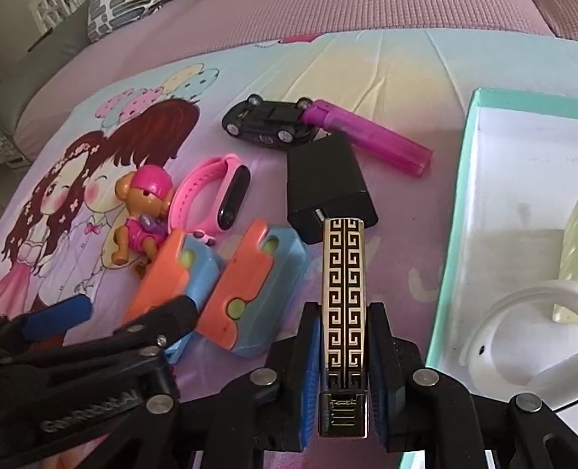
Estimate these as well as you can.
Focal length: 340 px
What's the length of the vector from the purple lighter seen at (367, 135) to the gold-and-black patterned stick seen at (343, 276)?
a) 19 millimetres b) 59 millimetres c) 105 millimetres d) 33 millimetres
c
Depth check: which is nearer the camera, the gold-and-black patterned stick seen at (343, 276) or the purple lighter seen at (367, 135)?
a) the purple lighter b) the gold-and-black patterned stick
b
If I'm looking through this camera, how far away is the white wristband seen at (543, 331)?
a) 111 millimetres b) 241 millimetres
a
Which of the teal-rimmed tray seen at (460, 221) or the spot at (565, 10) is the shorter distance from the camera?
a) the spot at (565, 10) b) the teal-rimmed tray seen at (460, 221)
b
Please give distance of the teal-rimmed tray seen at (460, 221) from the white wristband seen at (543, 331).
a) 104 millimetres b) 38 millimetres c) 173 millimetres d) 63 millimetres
d
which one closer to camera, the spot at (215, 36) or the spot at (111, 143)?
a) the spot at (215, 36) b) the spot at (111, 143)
b
